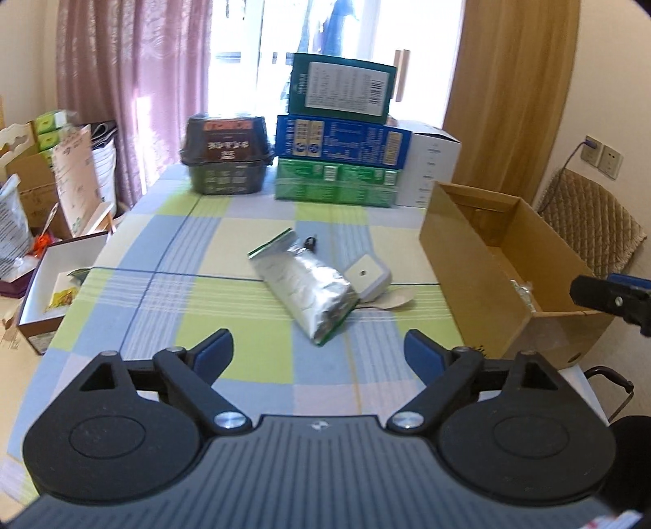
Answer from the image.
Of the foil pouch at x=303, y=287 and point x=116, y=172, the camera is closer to the foil pouch at x=303, y=287.
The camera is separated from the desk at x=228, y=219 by 553 millimetres.
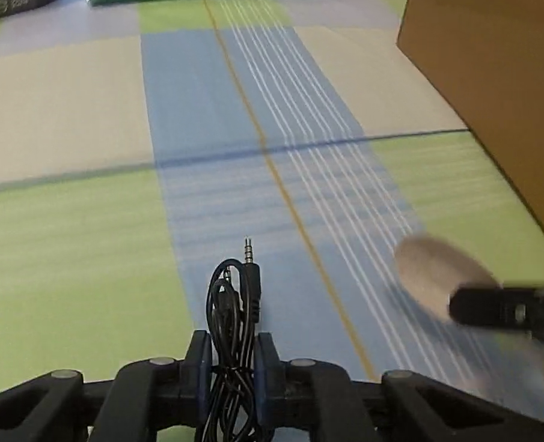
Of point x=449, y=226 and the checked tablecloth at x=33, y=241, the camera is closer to the checked tablecloth at x=33, y=241.
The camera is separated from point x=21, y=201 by 224 millimetres.
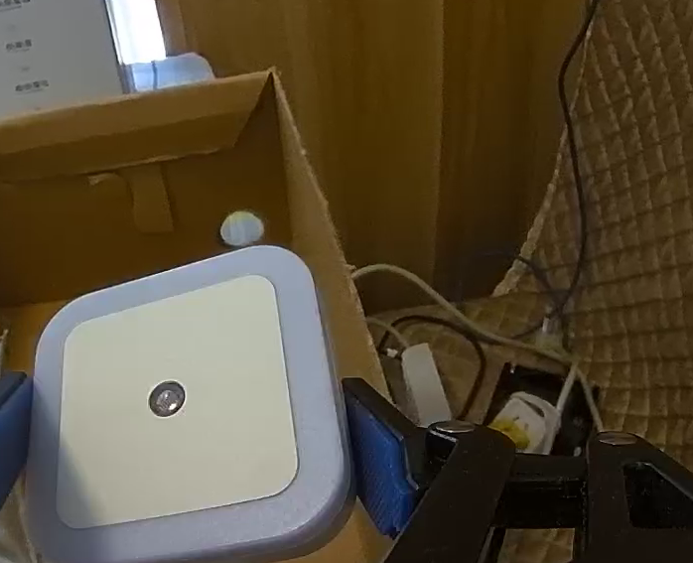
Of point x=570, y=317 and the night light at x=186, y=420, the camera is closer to the night light at x=186, y=420.
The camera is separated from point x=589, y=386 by 717 millimetres.
